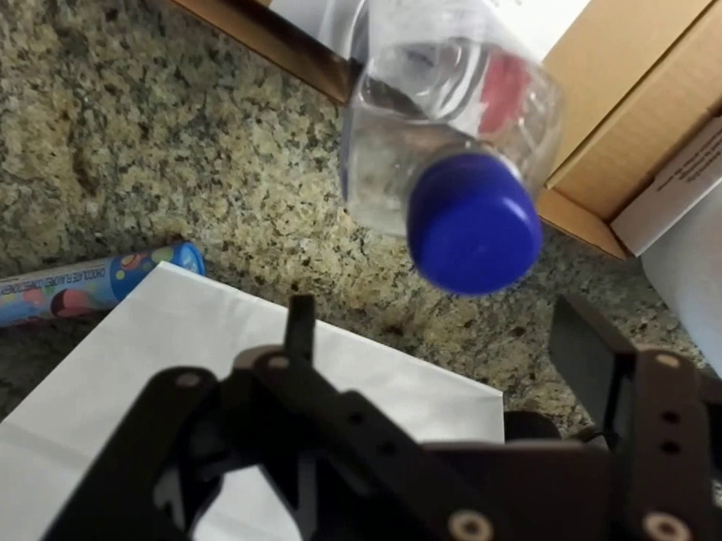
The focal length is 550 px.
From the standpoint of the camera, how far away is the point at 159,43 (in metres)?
0.304

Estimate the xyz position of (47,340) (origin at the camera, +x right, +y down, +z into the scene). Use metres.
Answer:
(-0.249, 0.056, 0.428)

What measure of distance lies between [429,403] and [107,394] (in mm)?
173

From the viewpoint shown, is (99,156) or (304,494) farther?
(99,156)

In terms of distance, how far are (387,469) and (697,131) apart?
334mm

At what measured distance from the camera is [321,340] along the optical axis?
1.093ft

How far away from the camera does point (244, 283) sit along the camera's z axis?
1.292 ft

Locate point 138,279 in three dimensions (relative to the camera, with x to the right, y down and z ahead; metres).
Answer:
(-0.145, 0.006, 0.353)

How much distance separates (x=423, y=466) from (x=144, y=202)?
1.065 feet

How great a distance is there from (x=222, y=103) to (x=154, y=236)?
109 mm

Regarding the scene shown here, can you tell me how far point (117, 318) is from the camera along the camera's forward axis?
11.56 inches

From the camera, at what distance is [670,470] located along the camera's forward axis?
82mm

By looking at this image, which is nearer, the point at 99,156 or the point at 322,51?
the point at 322,51

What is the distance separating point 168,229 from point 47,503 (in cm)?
20.1

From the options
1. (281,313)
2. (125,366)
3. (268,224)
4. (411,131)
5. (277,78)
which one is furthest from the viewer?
(268,224)

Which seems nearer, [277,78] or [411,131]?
[411,131]

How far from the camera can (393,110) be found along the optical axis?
15.6 centimetres

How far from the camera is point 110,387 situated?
0.848 feet

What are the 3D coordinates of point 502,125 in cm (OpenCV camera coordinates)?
(3.7, -3.9, 14.8)

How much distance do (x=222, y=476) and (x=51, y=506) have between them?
13.6cm

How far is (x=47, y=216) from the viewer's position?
14.37 inches

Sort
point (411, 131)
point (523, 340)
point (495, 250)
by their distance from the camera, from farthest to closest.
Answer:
point (523, 340)
point (411, 131)
point (495, 250)

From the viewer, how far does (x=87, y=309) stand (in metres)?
0.365
